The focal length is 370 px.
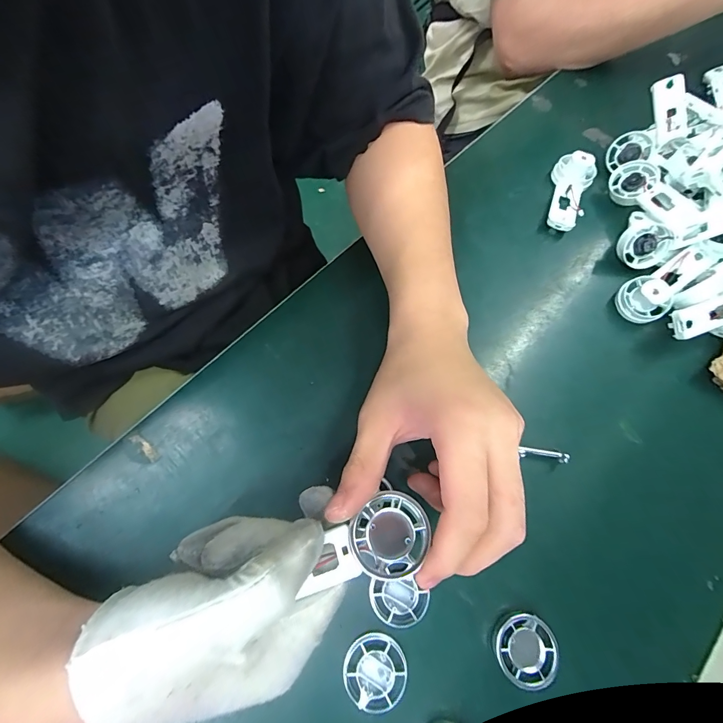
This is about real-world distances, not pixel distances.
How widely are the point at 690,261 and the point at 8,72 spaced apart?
49.8 centimetres

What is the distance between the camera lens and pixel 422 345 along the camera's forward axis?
8.37 inches

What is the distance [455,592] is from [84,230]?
0.371m

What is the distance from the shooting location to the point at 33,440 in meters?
1.107

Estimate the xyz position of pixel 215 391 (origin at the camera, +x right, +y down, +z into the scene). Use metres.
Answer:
(-0.118, 0.024, 0.301)

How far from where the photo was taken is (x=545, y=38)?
1.506 ft

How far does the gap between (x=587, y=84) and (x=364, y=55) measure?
366mm

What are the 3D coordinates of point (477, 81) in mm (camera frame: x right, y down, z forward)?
(202, -488, 647)

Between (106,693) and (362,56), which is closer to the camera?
(106,693)

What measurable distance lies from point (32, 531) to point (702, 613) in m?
0.469

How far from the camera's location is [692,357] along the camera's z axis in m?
0.332

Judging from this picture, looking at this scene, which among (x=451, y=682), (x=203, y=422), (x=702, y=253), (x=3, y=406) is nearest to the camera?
(x=451, y=682)

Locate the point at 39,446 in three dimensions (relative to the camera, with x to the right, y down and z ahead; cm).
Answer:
(-96.1, 25.3, 111.1)

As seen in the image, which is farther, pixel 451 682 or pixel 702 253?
pixel 702 253

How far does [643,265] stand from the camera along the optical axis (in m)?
0.356

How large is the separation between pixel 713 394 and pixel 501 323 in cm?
18.4

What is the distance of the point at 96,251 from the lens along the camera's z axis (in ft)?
0.974

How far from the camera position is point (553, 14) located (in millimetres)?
445

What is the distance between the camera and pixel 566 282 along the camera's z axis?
0.361m

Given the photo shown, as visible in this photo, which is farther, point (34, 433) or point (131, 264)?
point (34, 433)

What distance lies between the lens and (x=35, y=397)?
1.184 metres

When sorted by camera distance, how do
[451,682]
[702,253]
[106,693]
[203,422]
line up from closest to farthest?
[106,693] → [451,682] → [203,422] → [702,253]

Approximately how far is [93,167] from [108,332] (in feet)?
0.510
